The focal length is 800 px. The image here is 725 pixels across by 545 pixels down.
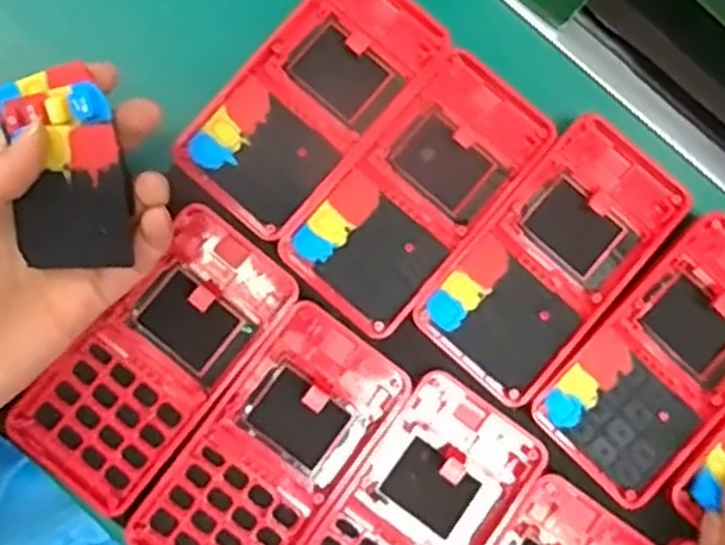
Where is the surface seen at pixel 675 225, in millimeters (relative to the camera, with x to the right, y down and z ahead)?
(135, -21, 350)

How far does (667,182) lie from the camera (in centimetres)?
35.3

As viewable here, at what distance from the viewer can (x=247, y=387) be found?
34.3 centimetres

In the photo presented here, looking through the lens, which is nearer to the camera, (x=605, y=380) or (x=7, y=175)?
(x=7, y=175)

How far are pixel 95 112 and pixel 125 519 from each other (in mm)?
163

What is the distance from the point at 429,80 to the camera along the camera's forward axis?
0.348m

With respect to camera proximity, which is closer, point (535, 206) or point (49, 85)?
point (49, 85)

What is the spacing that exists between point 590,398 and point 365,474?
0.101 meters

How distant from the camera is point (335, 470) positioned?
343mm

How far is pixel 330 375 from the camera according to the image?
34.6cm

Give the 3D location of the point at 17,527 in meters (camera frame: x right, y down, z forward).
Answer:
(-0.167, 0.123, 0.390)

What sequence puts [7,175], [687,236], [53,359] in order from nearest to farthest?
[7,175]
[53,359]
[687,236]

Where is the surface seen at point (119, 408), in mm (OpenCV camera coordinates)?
(-103, 57, 339)

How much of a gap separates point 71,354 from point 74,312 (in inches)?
1.11

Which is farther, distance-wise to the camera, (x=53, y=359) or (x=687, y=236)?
(x=687, y=236)

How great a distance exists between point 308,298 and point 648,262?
14.8 cm

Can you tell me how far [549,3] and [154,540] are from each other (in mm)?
289

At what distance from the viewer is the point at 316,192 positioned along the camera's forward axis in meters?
0.341

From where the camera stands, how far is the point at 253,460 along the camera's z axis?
0.341m

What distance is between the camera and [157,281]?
1.131ft

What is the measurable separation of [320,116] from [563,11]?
0.393ft

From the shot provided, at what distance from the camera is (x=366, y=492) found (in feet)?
1.121

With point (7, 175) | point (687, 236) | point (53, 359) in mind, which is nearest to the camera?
point (7, 175)
